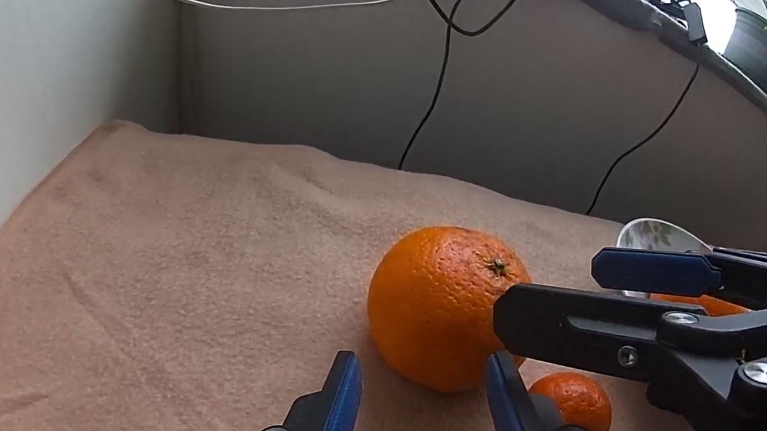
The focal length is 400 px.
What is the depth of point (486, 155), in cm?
41.1
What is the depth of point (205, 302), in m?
0.158
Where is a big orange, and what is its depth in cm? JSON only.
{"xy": [433, 292], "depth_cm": 14.0}
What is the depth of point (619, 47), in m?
0.328
